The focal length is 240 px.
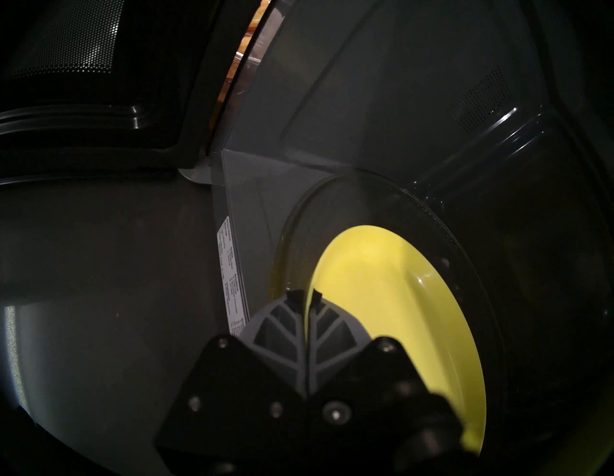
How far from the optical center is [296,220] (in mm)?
169

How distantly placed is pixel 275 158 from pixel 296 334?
15.3 centimetres

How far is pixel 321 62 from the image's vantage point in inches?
5.37

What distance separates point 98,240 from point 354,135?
22.0 centimetres

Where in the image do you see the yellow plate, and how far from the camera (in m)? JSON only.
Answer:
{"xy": [395, 298], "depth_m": 0.188}

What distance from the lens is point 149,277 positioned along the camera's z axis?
147 mm

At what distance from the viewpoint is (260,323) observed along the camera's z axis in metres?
0.090

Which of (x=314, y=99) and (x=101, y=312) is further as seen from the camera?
(x=314, y=99)

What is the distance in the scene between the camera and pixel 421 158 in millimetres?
276

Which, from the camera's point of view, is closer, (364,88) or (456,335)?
(364,88)

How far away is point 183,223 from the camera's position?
0.581 ft

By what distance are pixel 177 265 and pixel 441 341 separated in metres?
0.226

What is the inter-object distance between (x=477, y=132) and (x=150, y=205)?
34.9cm

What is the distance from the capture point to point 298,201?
185mm

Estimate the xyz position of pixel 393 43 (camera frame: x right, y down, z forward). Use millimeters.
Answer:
(59, -124, 135)

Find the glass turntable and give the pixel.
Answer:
[331, 199]

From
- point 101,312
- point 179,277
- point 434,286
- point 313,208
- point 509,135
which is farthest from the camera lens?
point 509,135

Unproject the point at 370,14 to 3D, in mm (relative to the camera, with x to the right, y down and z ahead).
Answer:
(39, -126, 114)

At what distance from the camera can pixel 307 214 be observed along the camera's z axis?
0.581 feet
